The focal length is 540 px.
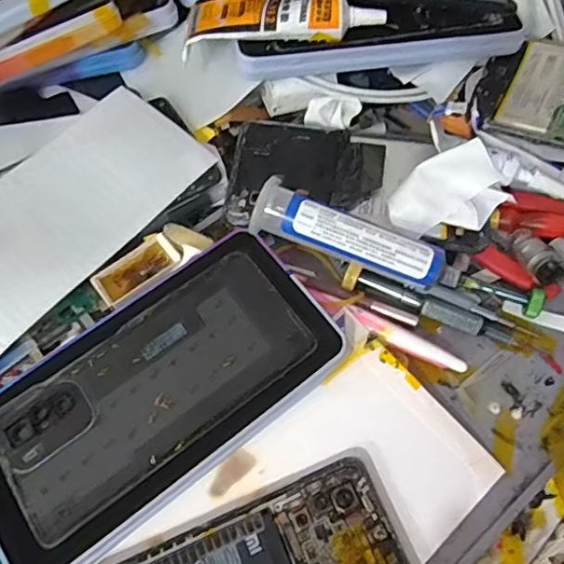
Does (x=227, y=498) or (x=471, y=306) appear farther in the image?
(x=471, y=306)

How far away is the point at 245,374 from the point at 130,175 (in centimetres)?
14.0

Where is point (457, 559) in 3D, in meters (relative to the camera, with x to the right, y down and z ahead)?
(0.086, 0.137, 0.259)

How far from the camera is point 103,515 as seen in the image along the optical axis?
0.26 meters

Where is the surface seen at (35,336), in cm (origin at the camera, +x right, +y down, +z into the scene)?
(-13.8, 3.1, 31.6)

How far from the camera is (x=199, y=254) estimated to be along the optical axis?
0.31m

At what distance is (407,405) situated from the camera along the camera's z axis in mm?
283

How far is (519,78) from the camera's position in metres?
0.35

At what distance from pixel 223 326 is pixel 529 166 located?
0.671 feet

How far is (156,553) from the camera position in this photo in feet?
0.83

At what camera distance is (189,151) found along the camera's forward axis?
34.0 cm

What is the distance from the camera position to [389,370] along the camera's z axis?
28.9 centimetres

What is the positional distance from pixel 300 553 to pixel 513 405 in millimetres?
136

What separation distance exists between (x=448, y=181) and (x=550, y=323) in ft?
0.33

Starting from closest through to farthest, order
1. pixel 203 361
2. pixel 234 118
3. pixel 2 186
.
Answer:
1. pixel 203 361
2. pixel 2 186
3. pixel 234 118

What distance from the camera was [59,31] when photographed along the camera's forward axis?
1.101 feet

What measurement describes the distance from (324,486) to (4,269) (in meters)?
0.20

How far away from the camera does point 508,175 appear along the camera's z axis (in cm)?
30.6

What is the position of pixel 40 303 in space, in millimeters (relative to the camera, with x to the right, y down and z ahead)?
(-127, 12, 296)

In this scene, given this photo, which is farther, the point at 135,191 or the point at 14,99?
the point at 14,99

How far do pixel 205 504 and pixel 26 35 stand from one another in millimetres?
278

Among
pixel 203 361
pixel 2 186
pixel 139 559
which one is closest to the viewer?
pixel 139 559

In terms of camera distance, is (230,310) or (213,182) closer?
(230,310)
